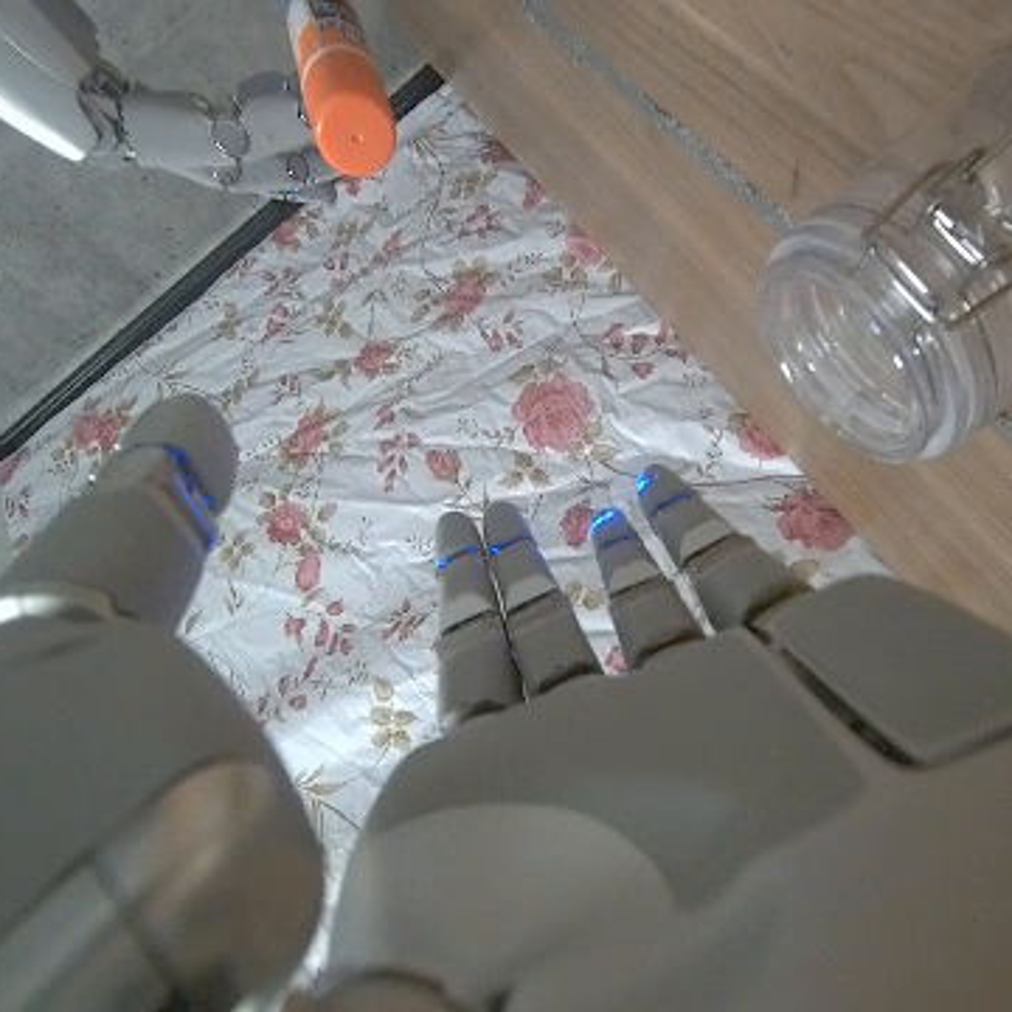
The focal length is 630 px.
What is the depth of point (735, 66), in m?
0.293
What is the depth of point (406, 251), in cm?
78.2
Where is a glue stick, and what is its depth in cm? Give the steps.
Location: (335, 88)
Endpoints: (302, 97), (377, 75)
Span in the image = √((377 - 302)² + (97 - 75)²) = 78 px
Real span ≈ 2.4 cm
Depth = focal length · real span / span in the image = 630 · 2.4 / 78 = 19.4 cm
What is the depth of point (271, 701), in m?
0.649
